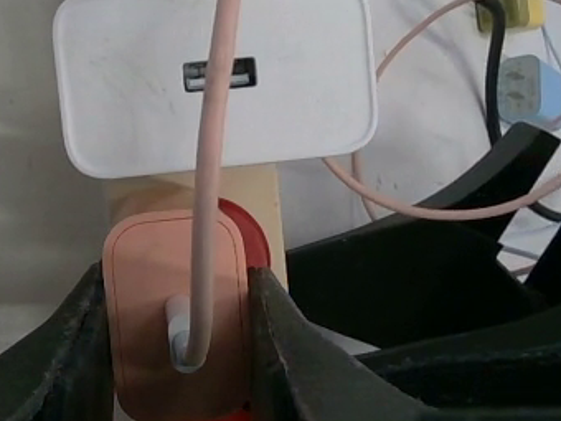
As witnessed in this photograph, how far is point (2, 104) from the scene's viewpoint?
171 mm

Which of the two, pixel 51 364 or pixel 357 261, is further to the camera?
pixel 357 261

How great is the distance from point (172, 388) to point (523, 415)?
0.328 ft

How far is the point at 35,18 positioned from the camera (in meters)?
0.18

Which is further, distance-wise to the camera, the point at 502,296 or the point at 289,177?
the point at 289,177

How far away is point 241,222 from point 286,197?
0.11 m

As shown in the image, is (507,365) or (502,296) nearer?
(507,365)

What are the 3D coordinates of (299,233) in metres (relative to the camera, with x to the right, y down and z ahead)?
(0.007, 0.009, 0.266)

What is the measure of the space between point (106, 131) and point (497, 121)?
13.52 inches

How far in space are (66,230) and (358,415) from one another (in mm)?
135

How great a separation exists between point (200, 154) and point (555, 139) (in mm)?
174

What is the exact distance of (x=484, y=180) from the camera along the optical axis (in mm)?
239

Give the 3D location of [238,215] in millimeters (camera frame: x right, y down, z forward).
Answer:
(-10, 1, 153)

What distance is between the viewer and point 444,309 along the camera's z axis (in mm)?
246

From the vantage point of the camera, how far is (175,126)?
10.4 cm

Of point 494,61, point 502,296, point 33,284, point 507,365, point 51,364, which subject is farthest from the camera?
point 494,61

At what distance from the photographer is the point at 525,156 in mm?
236

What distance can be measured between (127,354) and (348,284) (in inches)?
5.03

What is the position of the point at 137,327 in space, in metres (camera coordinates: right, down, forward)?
(-0.028, 0.022, 0.123)

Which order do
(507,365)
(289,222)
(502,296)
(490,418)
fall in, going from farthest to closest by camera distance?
(289,222), (502,296), (507,365), (490,418)

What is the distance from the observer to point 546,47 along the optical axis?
49.3 cm

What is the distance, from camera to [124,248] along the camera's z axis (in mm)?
120

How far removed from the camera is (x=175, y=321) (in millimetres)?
119
